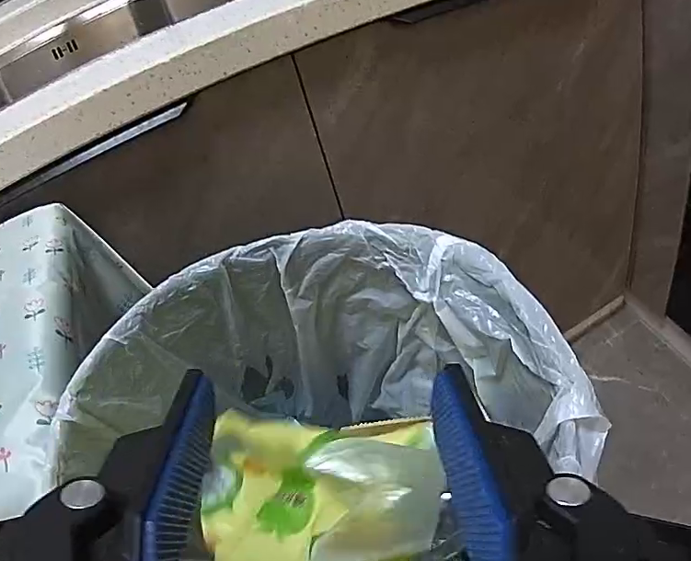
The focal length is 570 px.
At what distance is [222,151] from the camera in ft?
1.778

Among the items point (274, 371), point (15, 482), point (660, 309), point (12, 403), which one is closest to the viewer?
point (15, 482)

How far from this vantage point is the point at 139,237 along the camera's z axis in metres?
0.557

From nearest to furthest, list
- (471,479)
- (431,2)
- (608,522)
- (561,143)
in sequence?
(608,522)
(471,479)
(431,2)
(561,143)

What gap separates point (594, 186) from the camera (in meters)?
0.812

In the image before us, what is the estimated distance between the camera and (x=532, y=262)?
33.34 inches

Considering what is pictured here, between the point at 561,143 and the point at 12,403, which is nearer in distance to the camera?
the point at 12,403

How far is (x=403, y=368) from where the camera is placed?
37.6cm

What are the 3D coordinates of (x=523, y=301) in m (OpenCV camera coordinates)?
(0.080, 0.010, 0.250)

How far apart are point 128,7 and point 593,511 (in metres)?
0.973

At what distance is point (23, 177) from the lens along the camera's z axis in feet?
1.516

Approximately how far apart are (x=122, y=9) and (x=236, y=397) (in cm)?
74.3

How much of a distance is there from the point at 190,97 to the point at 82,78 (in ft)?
0.384

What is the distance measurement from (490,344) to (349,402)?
17.8 centimetres

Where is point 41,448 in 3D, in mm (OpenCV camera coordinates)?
(-154, 89, 255)

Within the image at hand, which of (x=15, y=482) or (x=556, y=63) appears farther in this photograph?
(x=556, y=63)

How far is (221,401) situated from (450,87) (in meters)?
0.427

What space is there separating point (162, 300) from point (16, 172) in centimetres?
26.8

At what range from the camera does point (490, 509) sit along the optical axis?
0.084 m

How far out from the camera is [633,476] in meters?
0.859

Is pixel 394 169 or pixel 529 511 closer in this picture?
pixel 529 511

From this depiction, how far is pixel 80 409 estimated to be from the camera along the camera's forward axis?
263 mm

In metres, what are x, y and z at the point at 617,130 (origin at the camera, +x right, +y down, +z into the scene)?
(0.409, -0.218, 0.763)
